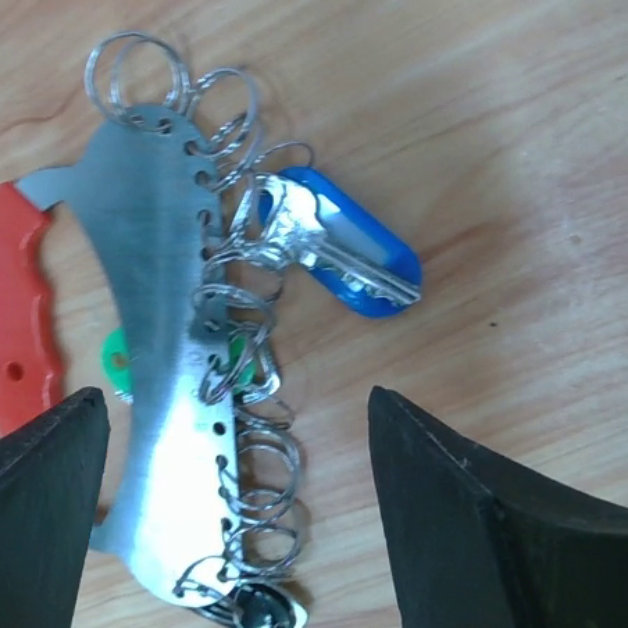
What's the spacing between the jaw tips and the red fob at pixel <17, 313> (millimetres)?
81 mm.

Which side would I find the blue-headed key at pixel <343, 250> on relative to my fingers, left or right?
Right.

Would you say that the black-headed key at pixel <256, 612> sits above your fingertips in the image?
No.

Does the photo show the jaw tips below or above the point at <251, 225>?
Below.

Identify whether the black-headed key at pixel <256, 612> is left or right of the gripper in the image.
Right.

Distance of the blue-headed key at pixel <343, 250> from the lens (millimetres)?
151 mm.

